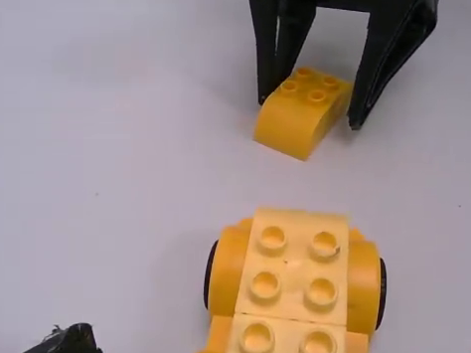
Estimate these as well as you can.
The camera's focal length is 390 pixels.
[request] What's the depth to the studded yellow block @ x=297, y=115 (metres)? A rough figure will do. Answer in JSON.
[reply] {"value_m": 0.20}
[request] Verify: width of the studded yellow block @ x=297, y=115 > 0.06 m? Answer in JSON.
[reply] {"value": false}
